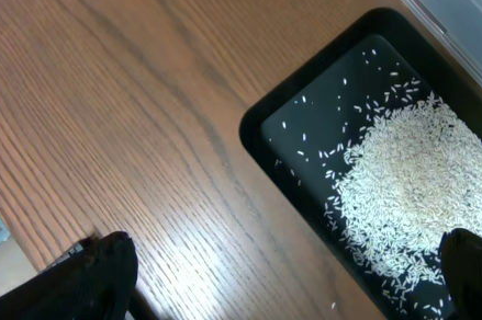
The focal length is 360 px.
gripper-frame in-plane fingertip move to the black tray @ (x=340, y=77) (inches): right 2.1; down 1.7
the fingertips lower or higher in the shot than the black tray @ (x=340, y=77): lower
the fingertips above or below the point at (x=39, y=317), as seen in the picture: above
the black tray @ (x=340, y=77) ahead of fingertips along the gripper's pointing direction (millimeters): 268
